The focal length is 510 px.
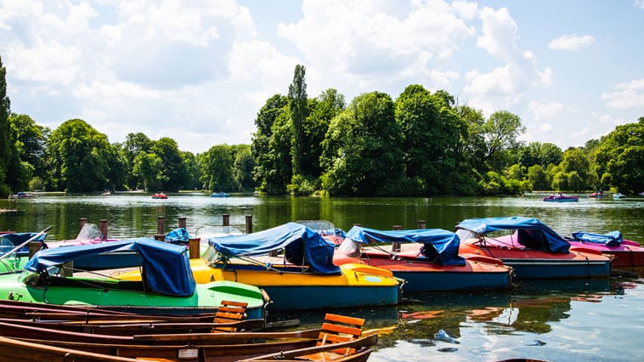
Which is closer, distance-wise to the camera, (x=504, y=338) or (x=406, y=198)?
(x=504, y=338)

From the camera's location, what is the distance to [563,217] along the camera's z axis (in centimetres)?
4664

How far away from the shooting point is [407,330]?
1397 centimetres

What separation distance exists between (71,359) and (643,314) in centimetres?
1649

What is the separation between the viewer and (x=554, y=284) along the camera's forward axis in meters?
20.8

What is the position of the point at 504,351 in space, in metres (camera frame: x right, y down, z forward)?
(4.42, 4.13, 12.34)

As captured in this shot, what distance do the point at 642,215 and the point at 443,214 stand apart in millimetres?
18938

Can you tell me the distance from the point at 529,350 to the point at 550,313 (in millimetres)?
4312

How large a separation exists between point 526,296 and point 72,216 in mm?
42700

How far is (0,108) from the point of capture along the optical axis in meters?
68.7

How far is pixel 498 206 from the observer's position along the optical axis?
59.9 metres

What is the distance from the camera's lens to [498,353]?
1217cm

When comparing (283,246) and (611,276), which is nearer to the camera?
(283,246)

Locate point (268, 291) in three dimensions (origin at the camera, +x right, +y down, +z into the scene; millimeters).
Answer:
(-1624, 3364, 15536)

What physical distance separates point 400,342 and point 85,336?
24.5ft

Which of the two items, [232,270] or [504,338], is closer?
[504,338]

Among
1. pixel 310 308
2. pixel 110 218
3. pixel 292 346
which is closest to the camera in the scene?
pixel 292 346

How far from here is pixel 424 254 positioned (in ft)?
65.5

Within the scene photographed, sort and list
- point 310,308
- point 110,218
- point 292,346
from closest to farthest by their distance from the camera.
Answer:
point 292,346 → point 310,308 → point 110,218

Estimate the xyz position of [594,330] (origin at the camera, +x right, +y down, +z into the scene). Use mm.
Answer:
(7695, 4215, 14397)

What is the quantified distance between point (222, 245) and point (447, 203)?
5416 centimetres

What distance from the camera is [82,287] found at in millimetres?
12958

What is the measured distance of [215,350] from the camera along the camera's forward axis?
9.11 metres
